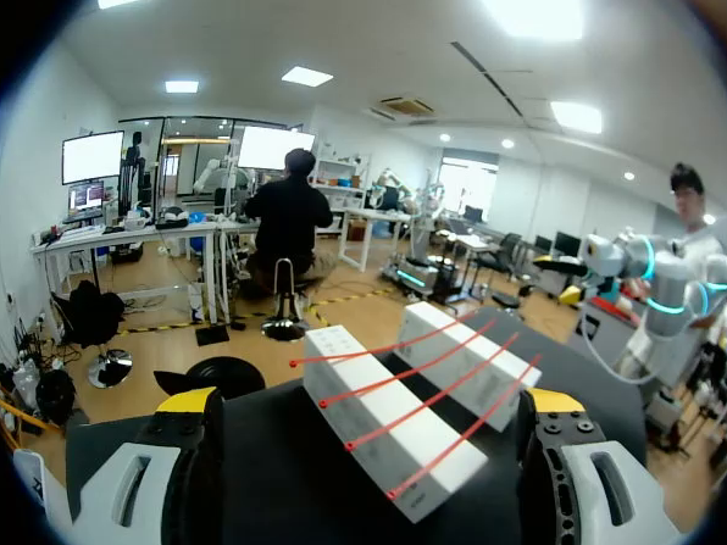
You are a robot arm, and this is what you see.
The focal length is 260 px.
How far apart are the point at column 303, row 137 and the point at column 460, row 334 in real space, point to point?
~2.1 meters.
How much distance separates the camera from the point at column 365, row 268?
~3.5 meters.
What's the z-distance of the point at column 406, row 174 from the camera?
~5.6 meters.
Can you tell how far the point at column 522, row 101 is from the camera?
~2.1 meters.
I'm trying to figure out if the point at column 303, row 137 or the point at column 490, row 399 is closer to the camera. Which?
The point at column 490, row 399.
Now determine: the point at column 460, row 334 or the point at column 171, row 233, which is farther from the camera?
The point at column 171, row 233.
